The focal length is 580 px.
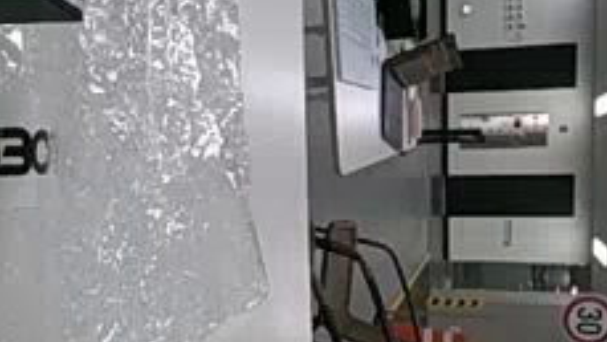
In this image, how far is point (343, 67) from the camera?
4.183ft

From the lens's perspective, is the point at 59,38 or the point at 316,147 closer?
the point at 59,38

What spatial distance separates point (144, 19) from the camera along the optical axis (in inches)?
12.89

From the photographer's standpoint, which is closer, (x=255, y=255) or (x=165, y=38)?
(x=165, y=38)

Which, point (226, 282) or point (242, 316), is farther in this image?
point (242, 316)

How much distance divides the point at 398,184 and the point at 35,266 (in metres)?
6.084

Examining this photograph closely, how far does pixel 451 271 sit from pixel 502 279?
2.731 ft

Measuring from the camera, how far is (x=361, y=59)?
143.8cm

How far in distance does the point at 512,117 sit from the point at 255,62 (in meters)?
9.175

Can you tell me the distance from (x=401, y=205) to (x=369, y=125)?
5.027 meters

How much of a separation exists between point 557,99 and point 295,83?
9.137 metres

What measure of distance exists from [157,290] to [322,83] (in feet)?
3.412

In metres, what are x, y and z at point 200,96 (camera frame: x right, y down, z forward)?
(-0.065, -0.047, 0.382)

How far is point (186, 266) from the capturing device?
1.176 feet

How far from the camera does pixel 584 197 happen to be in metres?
8.754

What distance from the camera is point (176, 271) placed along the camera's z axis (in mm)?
346

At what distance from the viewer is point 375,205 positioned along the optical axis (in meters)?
5.086

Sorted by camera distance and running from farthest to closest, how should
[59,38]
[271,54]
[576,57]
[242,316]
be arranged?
[576,57] → [271,54] → [242,316] → [59,38]

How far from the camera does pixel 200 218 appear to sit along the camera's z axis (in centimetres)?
37.1

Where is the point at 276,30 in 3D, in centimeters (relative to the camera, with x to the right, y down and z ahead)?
(-2.7, -15.1, 64.2)

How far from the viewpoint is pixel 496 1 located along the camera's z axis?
9.015 meters

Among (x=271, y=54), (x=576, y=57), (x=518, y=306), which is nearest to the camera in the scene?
(x=271, y=54)

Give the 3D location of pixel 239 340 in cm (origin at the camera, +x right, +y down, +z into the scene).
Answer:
(-5.8, 15.6, 52.5)
